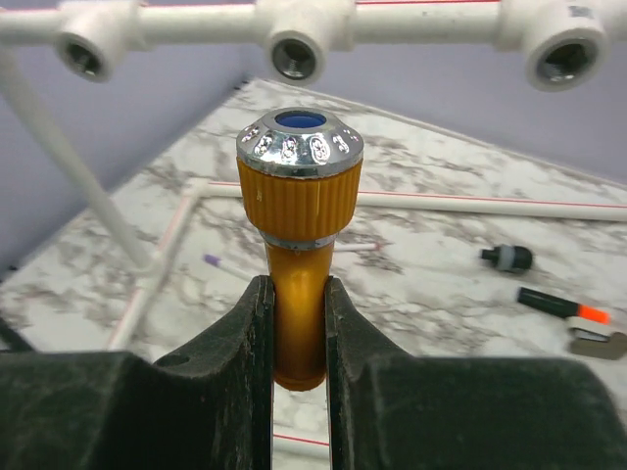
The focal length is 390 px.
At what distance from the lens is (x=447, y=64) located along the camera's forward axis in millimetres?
661

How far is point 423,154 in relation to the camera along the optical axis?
0.715 meters

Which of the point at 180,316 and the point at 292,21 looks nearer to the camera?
the point at 292,21

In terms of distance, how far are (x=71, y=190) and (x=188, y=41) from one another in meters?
0.587

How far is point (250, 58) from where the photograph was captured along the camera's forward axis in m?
0.928

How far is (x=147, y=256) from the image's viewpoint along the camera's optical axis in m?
0.551

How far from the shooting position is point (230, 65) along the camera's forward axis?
3.036 feet

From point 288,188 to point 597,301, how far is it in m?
0.568

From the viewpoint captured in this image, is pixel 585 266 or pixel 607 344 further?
pixel 585 266

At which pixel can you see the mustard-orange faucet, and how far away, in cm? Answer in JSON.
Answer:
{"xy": [299, 191], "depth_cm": 10.4}

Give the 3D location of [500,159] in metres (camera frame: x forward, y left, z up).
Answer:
(0.690, -0.332, 0.142)

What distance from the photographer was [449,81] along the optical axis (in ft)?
2.241

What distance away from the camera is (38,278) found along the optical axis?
2.042 ft

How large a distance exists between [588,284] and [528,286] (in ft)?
0.263

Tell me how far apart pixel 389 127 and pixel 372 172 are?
13.5 centimetres

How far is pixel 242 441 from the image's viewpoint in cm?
8.7

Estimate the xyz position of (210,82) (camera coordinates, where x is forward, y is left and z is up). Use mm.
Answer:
(893, 249, 363)

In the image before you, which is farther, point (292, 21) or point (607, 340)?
point (607, 340)
